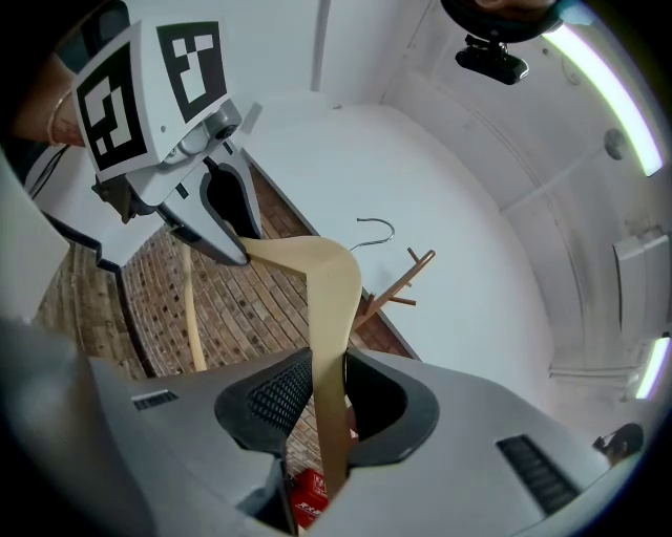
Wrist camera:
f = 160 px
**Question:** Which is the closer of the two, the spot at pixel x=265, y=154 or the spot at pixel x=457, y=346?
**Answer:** The spot at pixel x=457, y=346

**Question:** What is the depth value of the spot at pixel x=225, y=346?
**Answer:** About 68.5 centimeters

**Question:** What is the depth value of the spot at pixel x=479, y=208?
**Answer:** About 97.8 centimeters

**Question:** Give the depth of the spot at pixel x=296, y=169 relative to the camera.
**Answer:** About 85.4 centimeters

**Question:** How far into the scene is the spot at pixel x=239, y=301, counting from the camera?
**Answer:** About 75.4 centimeters

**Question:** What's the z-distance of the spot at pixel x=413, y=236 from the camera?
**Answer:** About 82.6 centimeters

